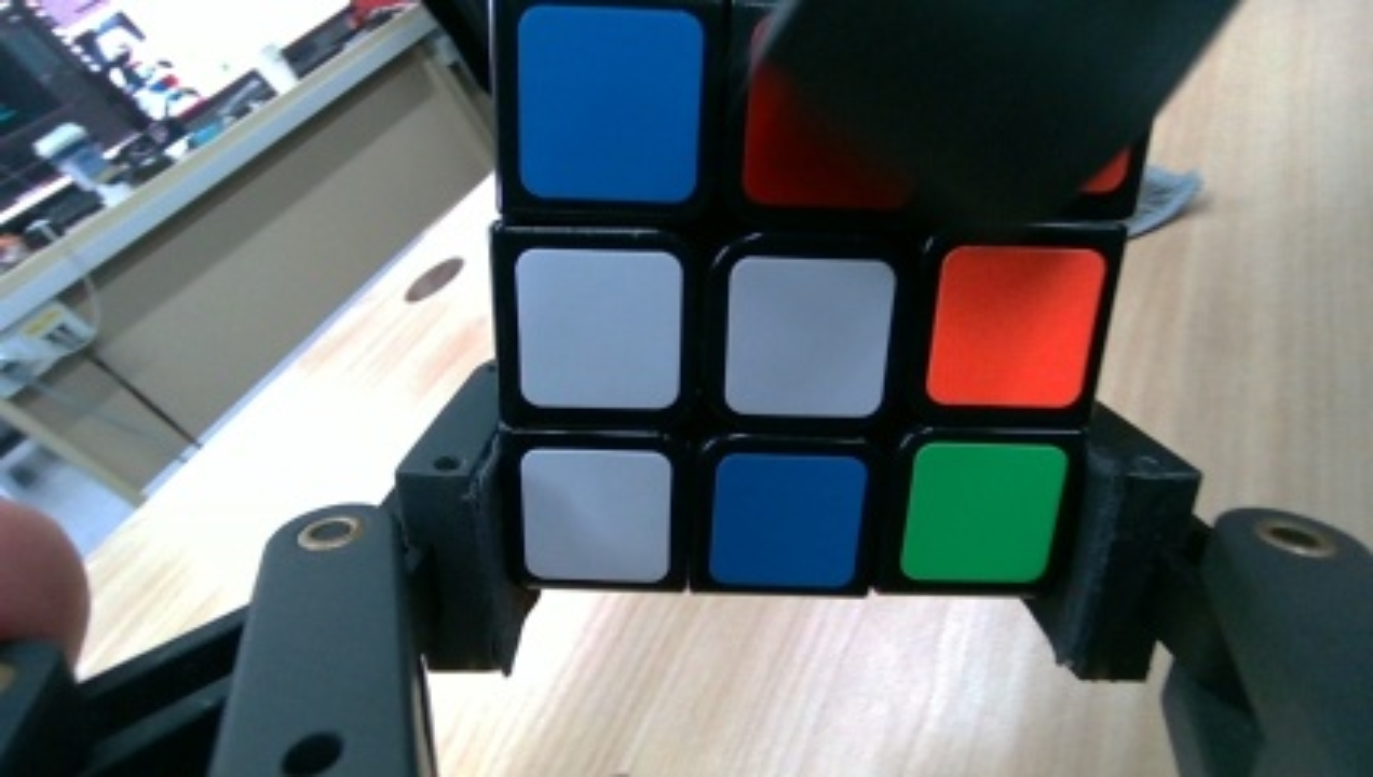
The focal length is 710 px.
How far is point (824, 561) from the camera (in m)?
0.08
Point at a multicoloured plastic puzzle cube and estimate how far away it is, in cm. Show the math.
Location: (798, 364)
Opposite edges: (497, 297), (1109, 297)
Apparent size = 1109 - 497 = 612 px
Real size ~ 6.4 cm
Depth = focal length * real size / apparent size = 710 * 6.4 / 612 = 7.4 cm
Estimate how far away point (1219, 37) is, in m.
0.29
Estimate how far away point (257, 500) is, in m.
0.37
